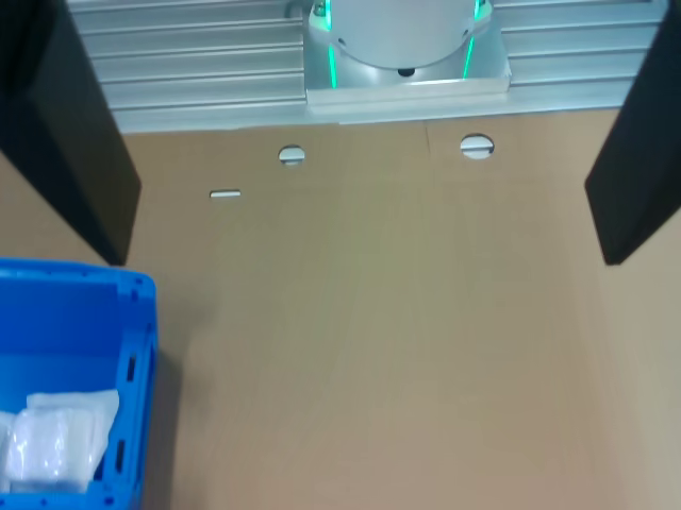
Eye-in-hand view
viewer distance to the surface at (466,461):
455 mm.
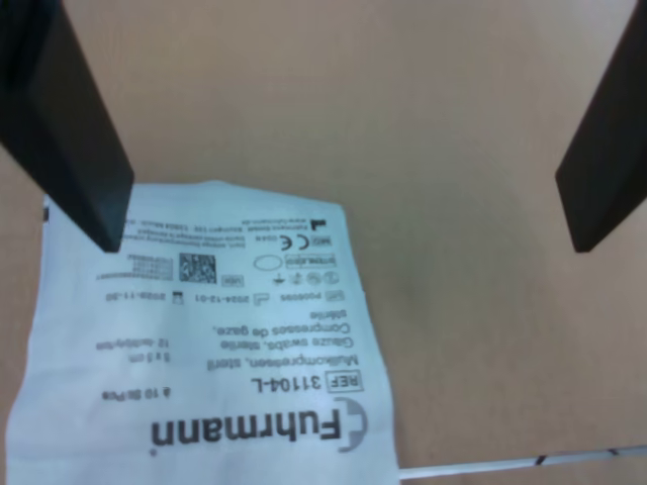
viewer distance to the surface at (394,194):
199 mm.
